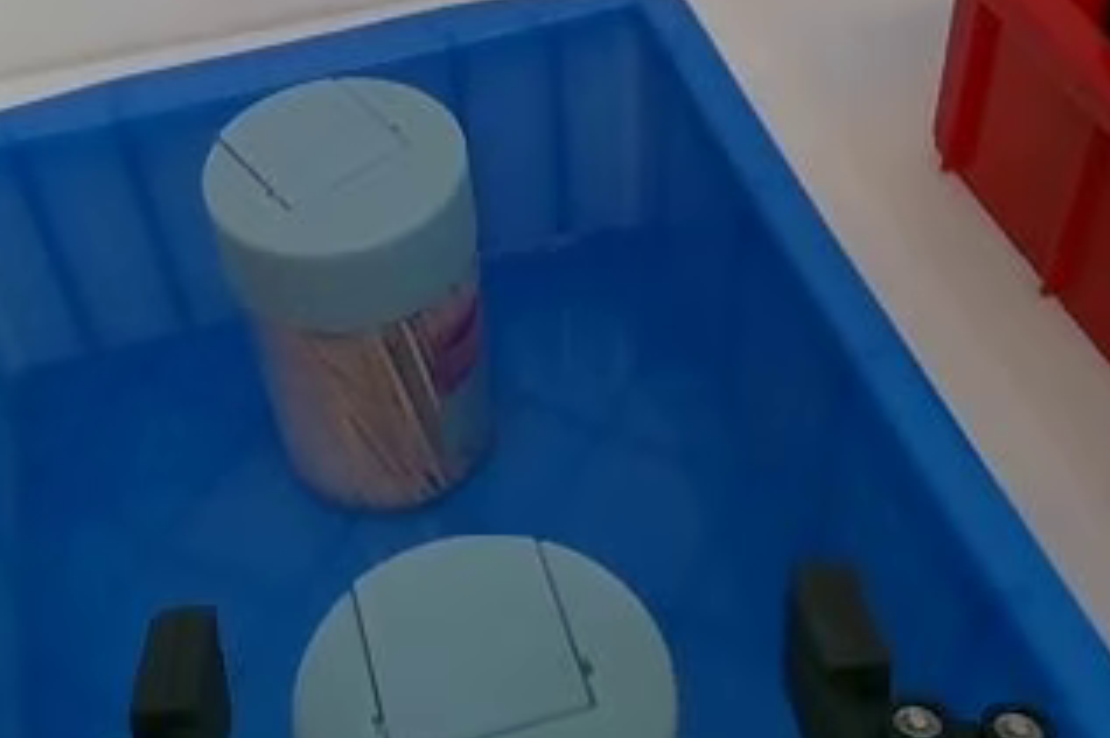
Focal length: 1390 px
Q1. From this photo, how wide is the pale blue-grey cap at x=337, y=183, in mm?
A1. 45 millimetres

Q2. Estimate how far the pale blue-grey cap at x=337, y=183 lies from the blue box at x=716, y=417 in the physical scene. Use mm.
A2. 108 millimetres

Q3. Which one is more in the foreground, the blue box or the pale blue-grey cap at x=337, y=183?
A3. the pale blue-grey cap

